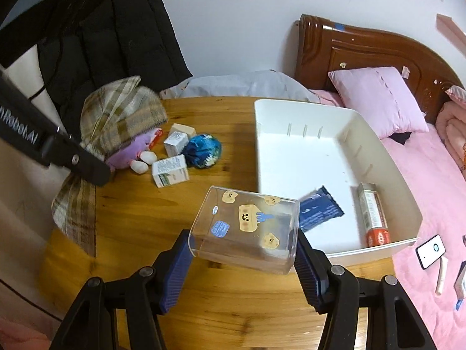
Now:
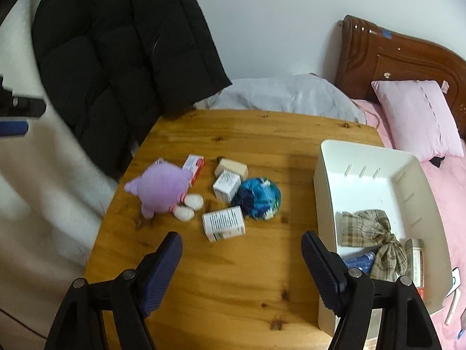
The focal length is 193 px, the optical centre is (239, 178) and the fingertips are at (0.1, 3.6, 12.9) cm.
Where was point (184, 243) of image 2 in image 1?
[137, 190]
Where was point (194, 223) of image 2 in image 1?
[148, 175]
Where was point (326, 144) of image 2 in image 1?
[259, 102]
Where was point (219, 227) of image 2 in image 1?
[164, 169]
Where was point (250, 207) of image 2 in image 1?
[193, 156]
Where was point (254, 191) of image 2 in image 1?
[197, 143]
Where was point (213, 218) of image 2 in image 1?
[160, 164]
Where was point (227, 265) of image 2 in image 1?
[172, 206]
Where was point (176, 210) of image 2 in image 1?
[132, 163]
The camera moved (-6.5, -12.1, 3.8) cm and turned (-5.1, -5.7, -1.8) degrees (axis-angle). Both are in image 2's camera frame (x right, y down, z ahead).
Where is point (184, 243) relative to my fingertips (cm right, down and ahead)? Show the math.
In image 1: (137, 190)
Lens distortion: large, but it has little effect on this depth
With the camera's turn undone = (137, 190) rotated by (5.1, 5.7, 1.8) degrees = (160, 170)
Disparity in y = 170 - 243 = -73 px
Pixels from centre = 170 - 178 = -8 px
Depth = (focal length * move down - pixels from centre * move ahead) / disparity = (193 * (-12.1) - (-8) * 3.8) / (-73) = (-2335.3 - (-30.4)) / (-73) = -2304.9 / (-73) = 31.6 cm
Right of the camera ≈ -9.7 cm
Down from the camera ≈ 11.4 cm
From the fingertips = (right, down, depth) - fingertips = (-9.7, 11.4, 31.6) - (0.1, 3.6, 12.9) = (-9.8, 7.8, 18.7) cm
Between the fingers? no
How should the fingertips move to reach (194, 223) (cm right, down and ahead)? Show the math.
In image 1: (148, 175)
Lens distortion: small
With the camera's turn undone = (148, 175) rotated by (5.1, 5.7, 1.8) degrees = (170, 156)
Disparity in y = 156 - 223 = -67 px
Pixels from centre = 156 - 178 = -22 px
Depth = (focal length * move down - pixels from centre * move ahead) / disparity = (193 * (-12.1) - (-22) * 3.8) / (-67) = (-2335.3 - (-83.6)) / (-67) = -2251.7 / (-67) = 33.6 cm
Right of the camera ≈ -8.1 cm
Down from the camera ≈ 8.2 cm
From the fingertips = (right, down, depth) - fingertips = (-8.1, 8.2, 33.6) - (0.1, 3.6, 12.9) = (-8.2, 4.6, 20.7) cm
Between the fingers? no
